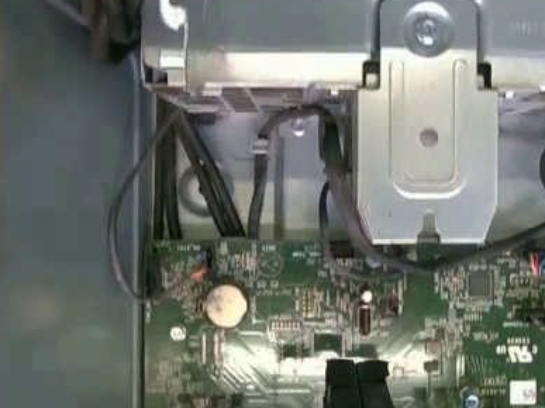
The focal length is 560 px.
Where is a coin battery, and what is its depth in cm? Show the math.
Position in the image: (223, 303)
Edge pixels: (214, 324), (237, 286)
Apparent size = sqrt((237 - 214)**2 + (324 - 286)**2) = 44 px
True size ~ 2.1 cm
Distance from the camera = focal length * true size / apparent size = 560 * 2.1 / 44 = 26.7 cm
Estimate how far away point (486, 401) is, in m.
0.27
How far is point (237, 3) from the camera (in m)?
0.19
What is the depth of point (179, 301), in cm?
26.8
